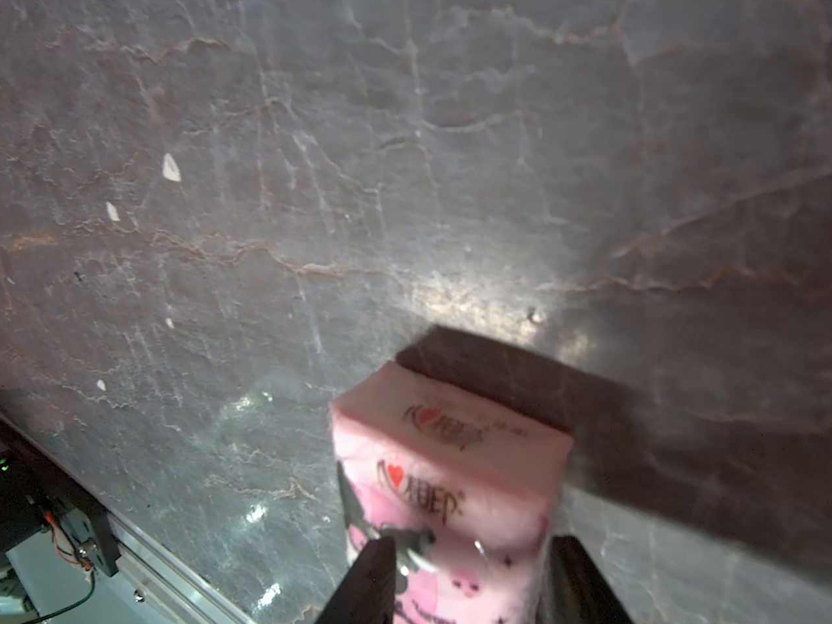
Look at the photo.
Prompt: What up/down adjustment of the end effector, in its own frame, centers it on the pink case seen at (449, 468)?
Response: Up: 21 mm.

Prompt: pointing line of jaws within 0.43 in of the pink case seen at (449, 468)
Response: No.

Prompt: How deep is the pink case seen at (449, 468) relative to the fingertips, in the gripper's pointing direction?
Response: 5 mm.

